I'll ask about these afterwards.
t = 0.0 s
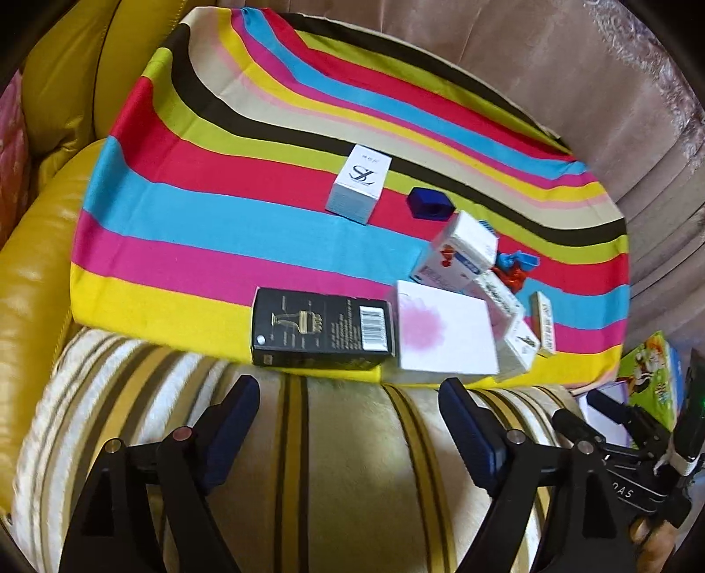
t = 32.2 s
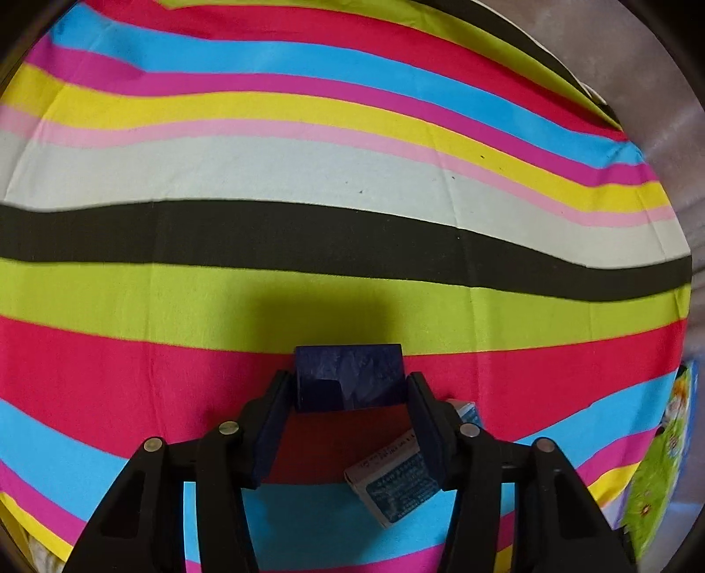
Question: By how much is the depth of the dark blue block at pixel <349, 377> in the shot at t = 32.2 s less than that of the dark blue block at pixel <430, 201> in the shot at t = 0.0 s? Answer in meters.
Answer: 0.153 m

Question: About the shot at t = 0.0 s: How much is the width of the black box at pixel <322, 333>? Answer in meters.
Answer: 0.044 m

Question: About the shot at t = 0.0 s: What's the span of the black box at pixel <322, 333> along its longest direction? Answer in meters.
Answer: 0.082 m

